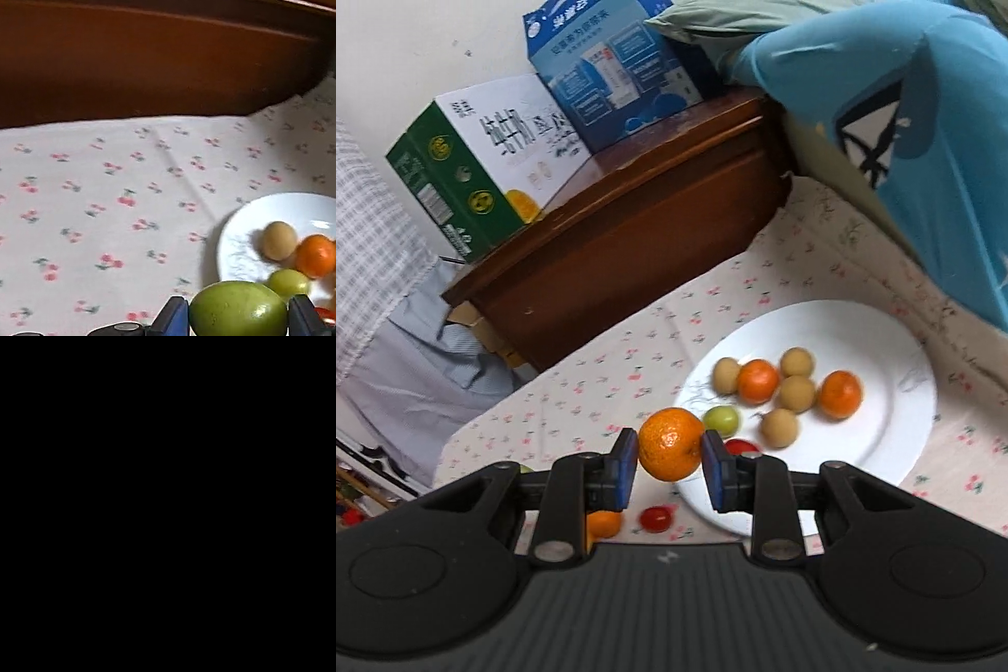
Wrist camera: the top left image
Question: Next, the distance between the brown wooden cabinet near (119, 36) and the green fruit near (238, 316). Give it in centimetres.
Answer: approximately 32.8 cm

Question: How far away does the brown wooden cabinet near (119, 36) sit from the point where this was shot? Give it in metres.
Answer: approximately 0.411 m

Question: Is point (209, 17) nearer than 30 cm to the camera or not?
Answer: no

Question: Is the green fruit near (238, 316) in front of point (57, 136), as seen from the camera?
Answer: yes

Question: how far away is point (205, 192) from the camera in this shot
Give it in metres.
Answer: approximately 0.382 m

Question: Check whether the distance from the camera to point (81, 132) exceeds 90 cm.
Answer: no

